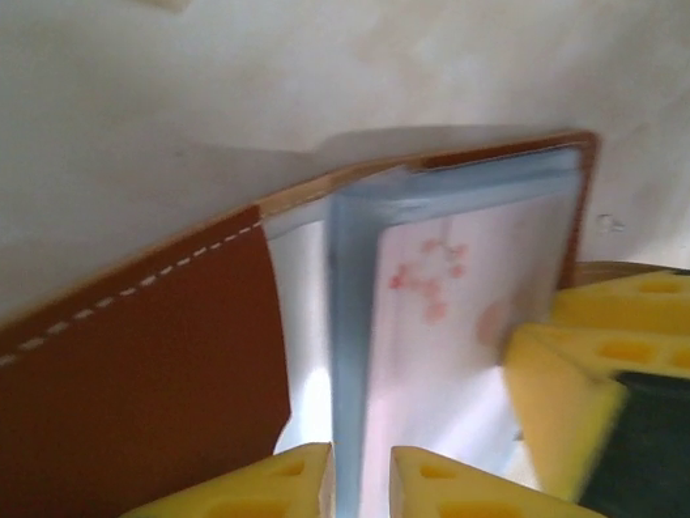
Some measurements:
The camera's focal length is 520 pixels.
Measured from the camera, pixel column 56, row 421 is 2.6 inches away.
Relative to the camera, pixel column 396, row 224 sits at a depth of 3.5 inches.
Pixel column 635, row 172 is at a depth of 6.1 inches.
